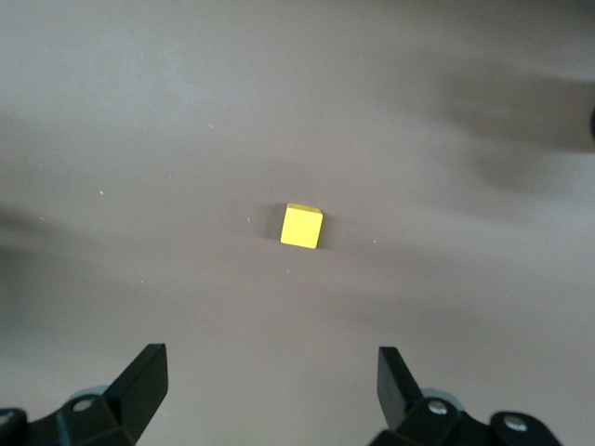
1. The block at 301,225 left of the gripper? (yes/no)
No.
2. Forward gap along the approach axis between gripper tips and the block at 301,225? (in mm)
332 millimetres.
